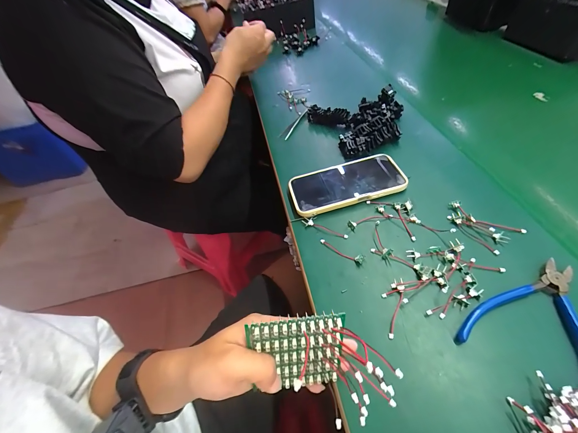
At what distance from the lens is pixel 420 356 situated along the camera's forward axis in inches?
10.20

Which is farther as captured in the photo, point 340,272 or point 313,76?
point 313,76

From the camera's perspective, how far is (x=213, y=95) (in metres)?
0.50

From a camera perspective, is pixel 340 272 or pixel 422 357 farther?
pixel 340 272

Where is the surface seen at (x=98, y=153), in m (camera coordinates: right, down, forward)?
(-0.391, -0.130, 0.537)

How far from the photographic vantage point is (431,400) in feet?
0.78

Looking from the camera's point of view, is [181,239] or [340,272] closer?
[340,272]

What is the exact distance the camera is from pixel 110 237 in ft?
4.64

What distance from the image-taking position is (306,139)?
0.56 meters

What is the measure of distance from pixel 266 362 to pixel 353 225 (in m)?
0.22

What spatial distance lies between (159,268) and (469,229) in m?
1.29

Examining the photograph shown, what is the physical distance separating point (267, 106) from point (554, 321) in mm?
570

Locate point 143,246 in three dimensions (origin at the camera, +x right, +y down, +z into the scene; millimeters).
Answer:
(-729, 151, 1308)

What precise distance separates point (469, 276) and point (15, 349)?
1.483 feet

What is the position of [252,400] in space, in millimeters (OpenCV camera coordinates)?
(-58, 292, 416)

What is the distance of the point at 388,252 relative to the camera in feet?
1.06

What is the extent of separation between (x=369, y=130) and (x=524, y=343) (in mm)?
362

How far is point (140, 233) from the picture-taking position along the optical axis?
133.1cm

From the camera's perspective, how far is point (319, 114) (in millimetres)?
525

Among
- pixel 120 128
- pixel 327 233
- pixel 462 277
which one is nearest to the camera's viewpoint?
pixel 462 277

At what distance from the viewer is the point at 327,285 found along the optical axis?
1.059ft

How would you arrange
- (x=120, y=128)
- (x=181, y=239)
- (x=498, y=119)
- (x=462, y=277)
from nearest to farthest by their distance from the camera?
(x=462, y=277) < (x=120, y=128) < (x=498, y=119) < (x=181, y=239)
